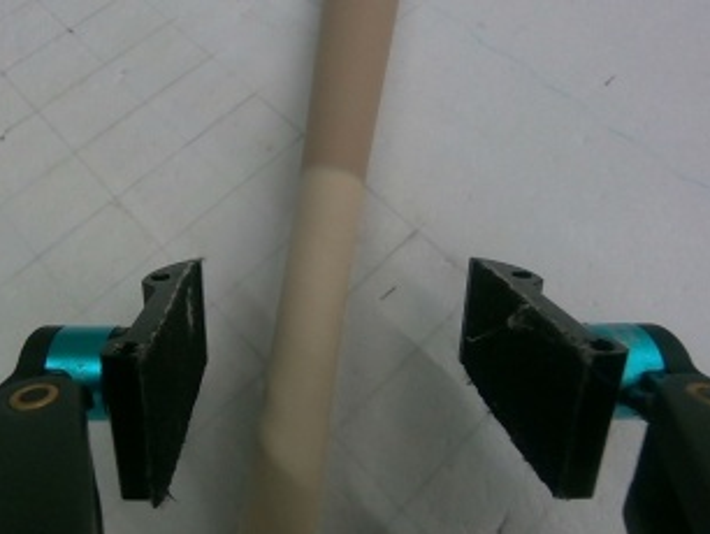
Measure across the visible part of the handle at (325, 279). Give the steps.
Real size ≈ 1.4 cm
Opposite edges: (285, 273), (347, 283)
Apparent size = √((347 - 285)² + (283 - 273)²) = 63 px
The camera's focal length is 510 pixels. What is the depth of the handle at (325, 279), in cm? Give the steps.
Depth = focal length × real size / apparent size = 510 × 1.4 / 63 = 11.3 cm
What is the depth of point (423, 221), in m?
0.122
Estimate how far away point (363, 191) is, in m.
0.125
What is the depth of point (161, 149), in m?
0.133
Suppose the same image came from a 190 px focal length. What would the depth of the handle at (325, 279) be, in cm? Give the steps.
Depth = focal length × real size / apparent size = 190 × 1.4 / 63 = 4.2 cm
